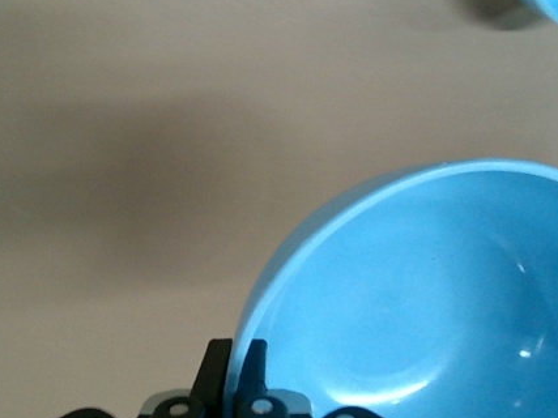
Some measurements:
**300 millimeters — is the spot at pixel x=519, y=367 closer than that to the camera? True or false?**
true

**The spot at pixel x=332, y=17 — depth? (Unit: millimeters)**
334 millimeters

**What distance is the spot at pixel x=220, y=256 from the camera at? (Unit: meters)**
0.387 meters

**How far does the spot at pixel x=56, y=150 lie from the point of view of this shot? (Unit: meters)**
0.316 meters

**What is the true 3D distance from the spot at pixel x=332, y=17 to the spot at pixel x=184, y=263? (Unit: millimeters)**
205 millimeters

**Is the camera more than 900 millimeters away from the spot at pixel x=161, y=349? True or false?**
false

